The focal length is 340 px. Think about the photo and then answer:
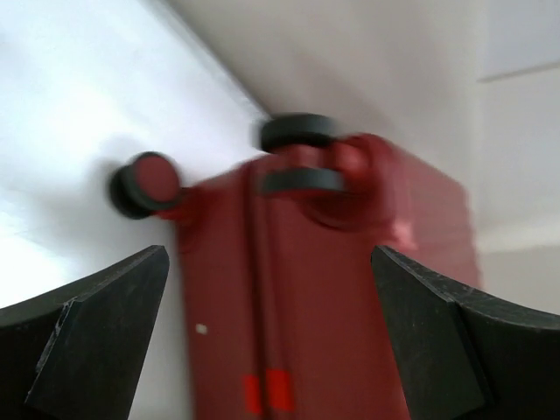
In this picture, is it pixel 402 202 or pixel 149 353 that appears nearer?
pixel 402 202

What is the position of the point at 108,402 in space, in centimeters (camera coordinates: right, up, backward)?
(-5.2, -5.5, -10.0)

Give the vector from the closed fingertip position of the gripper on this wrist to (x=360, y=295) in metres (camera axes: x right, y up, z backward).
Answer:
(0.062, -0.042, -0.097)

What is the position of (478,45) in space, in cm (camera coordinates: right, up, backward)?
(26.8, 23.2, -46.4)

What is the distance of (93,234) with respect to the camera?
1.015ft

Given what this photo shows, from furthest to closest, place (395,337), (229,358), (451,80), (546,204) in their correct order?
(546,204), (451,80), (229,358), (395,337)

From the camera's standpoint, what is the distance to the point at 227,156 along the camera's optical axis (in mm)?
480

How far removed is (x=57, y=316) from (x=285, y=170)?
0.523ft

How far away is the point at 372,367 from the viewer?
0.24 metres

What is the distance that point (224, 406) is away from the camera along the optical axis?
0.32 metres

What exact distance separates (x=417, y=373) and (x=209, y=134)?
0.41 metres

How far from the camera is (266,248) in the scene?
29.4 cm

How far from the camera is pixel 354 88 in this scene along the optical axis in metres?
0.54

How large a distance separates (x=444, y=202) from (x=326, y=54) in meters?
0.27

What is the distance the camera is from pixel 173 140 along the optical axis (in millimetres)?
405

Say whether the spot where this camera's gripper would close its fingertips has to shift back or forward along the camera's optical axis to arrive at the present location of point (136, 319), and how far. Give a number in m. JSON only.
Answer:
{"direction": "back", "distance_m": 0.030}

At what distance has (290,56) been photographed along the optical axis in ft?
1.66

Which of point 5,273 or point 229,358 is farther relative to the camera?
point 229,358

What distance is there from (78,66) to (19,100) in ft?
0.23

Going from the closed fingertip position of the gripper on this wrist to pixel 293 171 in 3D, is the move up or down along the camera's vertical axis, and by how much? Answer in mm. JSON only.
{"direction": "up", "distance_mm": 44}

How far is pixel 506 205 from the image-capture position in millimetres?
736

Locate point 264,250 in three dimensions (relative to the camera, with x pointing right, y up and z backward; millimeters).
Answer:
(-15, -31, -295)

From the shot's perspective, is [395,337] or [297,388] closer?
[395,337]

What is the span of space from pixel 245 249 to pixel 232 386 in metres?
0.12

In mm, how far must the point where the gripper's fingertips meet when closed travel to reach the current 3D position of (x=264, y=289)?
149

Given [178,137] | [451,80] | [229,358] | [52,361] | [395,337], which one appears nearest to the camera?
[52,361]

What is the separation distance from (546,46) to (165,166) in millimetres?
512
